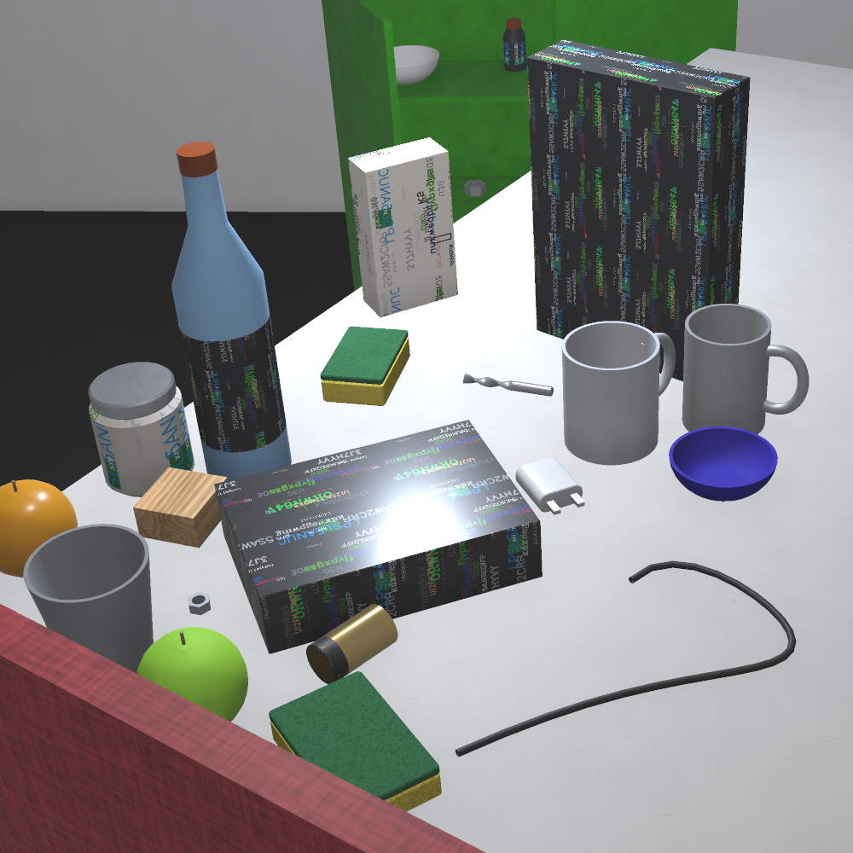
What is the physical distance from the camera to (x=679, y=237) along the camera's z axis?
1.28m

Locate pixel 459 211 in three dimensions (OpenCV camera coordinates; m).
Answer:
(0.068, -0.448, 3.009)

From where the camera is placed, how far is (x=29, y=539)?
113.7 cm

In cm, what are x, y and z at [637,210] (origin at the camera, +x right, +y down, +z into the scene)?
(18.9, -19.4, 129.8)

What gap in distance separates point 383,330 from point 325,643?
17.92 inches

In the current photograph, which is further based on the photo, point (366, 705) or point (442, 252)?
point (442, 252)

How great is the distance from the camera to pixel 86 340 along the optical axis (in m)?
3.23

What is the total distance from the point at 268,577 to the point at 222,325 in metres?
0.23

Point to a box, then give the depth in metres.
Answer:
[634, 188], 1.289 metres

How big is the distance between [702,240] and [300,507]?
42.7 centimetres

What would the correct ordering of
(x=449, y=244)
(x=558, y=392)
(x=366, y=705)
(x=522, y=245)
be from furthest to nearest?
(x=522, y=245) > (x=449, y=244) > (x=558, y=392) > (x=366, y=705)

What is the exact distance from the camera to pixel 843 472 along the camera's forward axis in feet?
4.00

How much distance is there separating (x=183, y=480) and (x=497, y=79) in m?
1.86

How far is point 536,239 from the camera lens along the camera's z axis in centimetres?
139.9

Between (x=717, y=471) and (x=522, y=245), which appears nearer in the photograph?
(x=717, y=471)

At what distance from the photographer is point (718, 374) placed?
123.2cm

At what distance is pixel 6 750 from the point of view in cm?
58.3

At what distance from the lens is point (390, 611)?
3.607 ft
